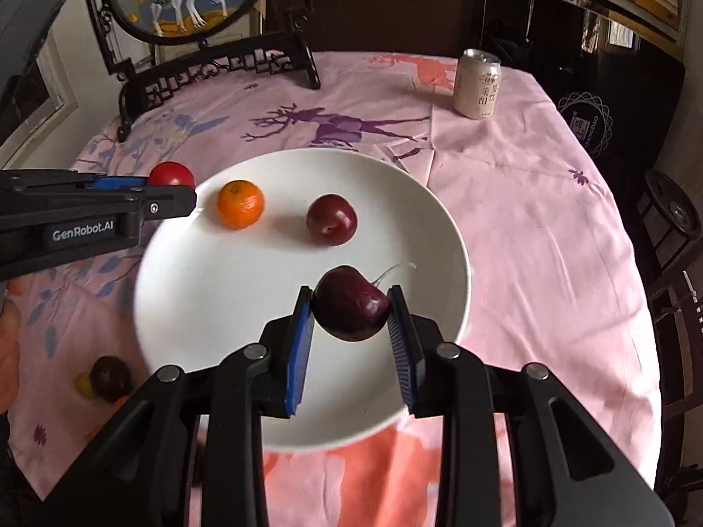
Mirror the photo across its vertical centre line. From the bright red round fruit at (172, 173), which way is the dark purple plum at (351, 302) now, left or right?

left

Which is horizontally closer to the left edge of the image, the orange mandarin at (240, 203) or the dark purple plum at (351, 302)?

the orange mandarin

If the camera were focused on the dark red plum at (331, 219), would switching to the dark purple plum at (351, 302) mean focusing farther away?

no

